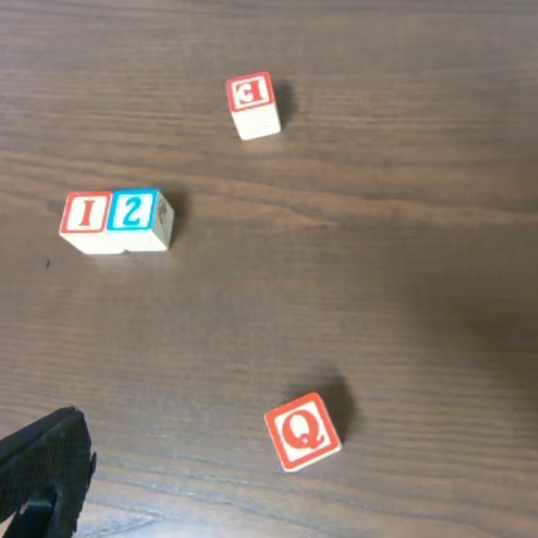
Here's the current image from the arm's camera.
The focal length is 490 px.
Q: Looking at the cube located at <251, 96>, how wide is it? Tell me briefly.
A: The cube located at <251, 96>: about 31 mm.
Q: What's the depth to the cube located at <251, 96>? Tell me briefly.
A: Roughly 325 mm.
